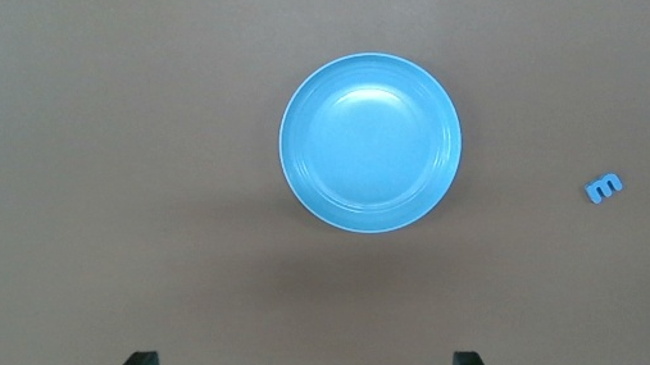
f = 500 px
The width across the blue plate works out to 7.7 inches.
